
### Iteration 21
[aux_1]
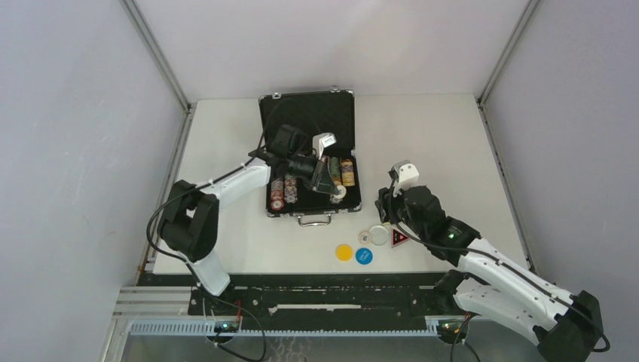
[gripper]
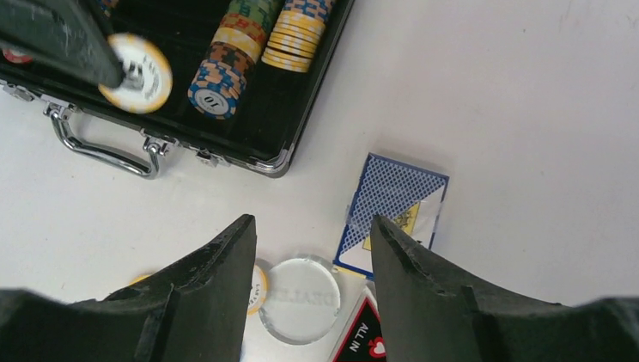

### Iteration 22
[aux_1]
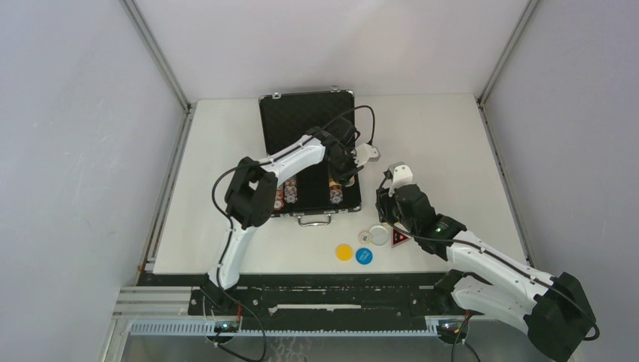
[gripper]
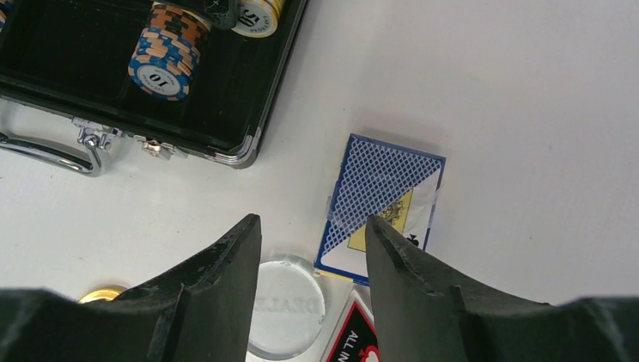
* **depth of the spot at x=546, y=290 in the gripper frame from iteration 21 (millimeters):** 279
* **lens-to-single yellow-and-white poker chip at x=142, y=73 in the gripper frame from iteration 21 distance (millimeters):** 188

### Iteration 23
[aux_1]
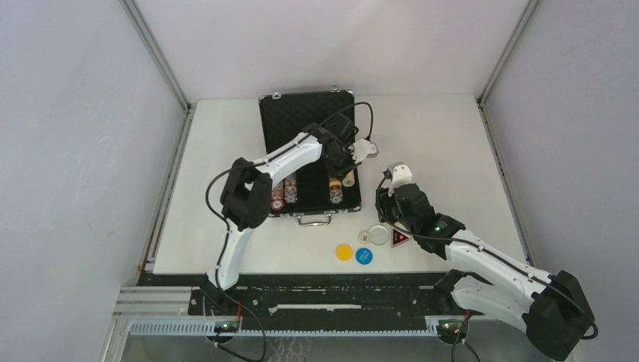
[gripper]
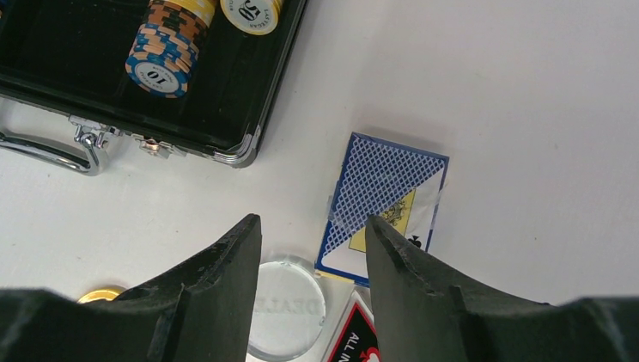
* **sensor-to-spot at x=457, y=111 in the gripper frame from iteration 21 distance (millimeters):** 315
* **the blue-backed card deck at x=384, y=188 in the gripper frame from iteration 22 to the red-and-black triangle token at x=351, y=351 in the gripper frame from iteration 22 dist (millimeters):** 107
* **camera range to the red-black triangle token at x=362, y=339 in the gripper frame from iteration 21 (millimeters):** 271
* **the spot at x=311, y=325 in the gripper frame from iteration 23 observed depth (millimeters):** 240
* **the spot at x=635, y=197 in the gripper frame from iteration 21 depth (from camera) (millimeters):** 291
